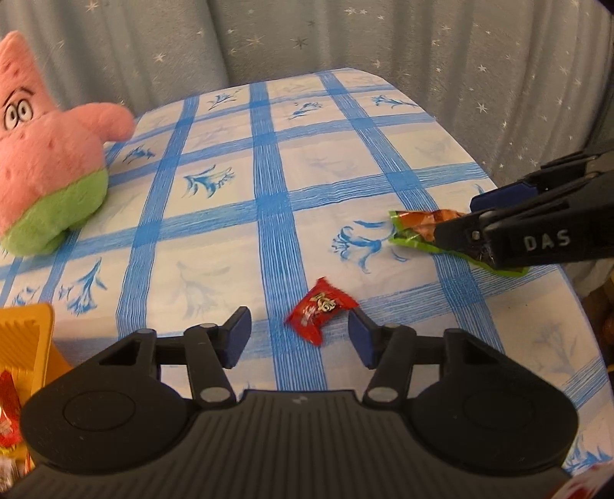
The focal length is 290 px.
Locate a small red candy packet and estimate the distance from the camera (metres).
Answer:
(320, 307), 0.160 metres

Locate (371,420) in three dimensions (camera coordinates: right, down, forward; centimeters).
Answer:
(1.5, 3.8, 5.1)

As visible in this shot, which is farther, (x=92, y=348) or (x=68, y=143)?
(x=68, y=143)

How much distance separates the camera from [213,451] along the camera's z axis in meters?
0.043

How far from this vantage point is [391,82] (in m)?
0.516

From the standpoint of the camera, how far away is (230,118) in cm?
35.2

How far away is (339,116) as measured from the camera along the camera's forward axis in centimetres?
31.8

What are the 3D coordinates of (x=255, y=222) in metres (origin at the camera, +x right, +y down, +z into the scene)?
(-0.035, -0.016, 0.222)

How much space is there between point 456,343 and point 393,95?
0.373 metres

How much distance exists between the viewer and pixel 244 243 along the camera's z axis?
8.29 inches

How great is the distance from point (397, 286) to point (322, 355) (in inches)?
2.58

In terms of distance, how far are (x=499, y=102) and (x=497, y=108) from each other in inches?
0.70

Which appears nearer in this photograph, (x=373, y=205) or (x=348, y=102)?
(x=373, y=205)

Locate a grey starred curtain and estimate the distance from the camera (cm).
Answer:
[345,34], 42.2 cm

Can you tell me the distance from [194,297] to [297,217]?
98mm

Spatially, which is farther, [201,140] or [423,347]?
[201,140]

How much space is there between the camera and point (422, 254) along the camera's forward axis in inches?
7.41

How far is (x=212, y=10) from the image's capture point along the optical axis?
1.199 feet

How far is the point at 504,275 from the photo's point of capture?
0.169 m

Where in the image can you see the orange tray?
(27, 345)
